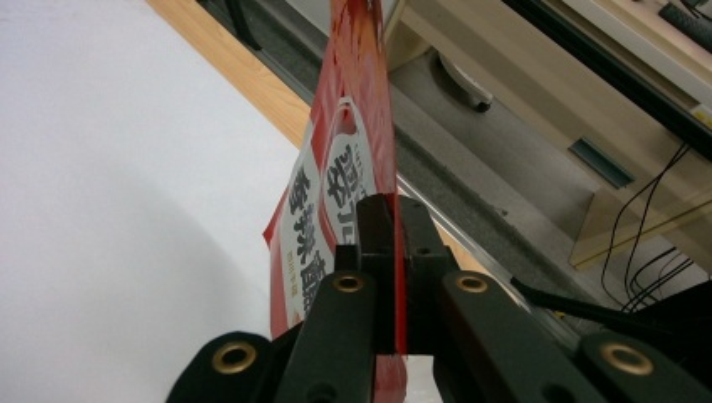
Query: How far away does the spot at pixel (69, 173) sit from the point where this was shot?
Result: Approximately 13.3 inches.
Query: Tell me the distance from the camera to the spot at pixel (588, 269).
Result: Approximately 57.3 inches.
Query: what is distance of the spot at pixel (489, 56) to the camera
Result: Approximately 49.3 inches.
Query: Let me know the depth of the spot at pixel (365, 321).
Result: Approximately 2.4 inches.
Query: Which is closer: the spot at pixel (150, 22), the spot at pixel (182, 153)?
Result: The spot at pixel (182, 153).
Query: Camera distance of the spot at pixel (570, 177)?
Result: Approximately 69.9 inches.
